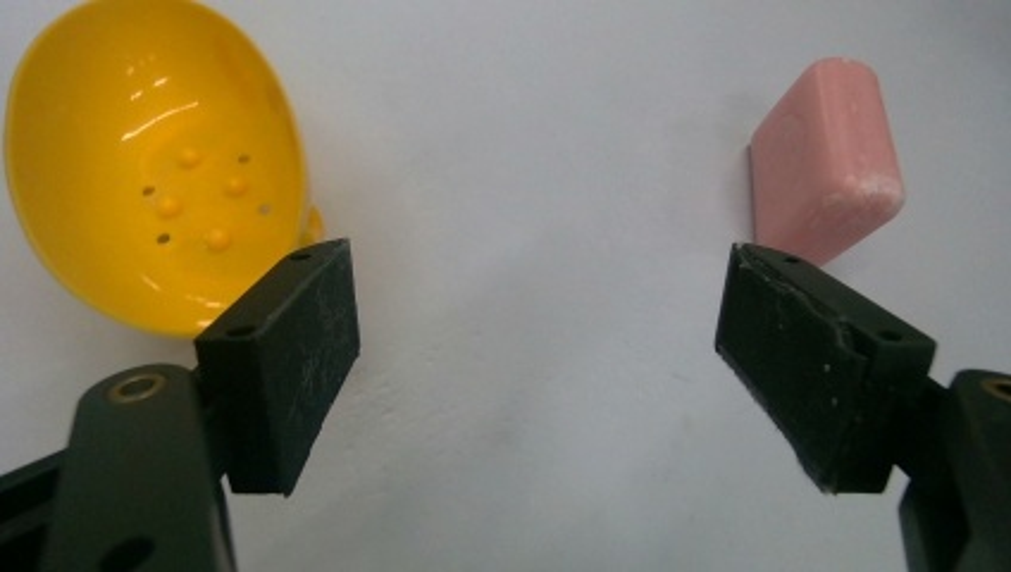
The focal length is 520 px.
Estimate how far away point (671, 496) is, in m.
0.174
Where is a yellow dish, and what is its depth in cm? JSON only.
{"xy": [149, 160], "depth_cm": 17.7}
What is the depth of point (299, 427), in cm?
8.3
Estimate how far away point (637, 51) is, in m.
0.274
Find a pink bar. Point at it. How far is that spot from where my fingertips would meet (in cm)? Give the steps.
Where the fingertips would meet: at (528, 263), depth ≈ 10.8 cm
Pink bar: at (826, 160), depth ≈ 18.8 cm
Forward = object depth - fingertip depth = 18.8 - 10.8 = 8.0 cm
Right of the fingertips ≈ 11.2 cm
Down from the fingertips ≈ -4.1 cm
Total distance = sqrt(forward^2 + right^2 + down^2) = sqrt(8.0^2 + 11.2^2 + (-4.1)^2) = 14.4 cm
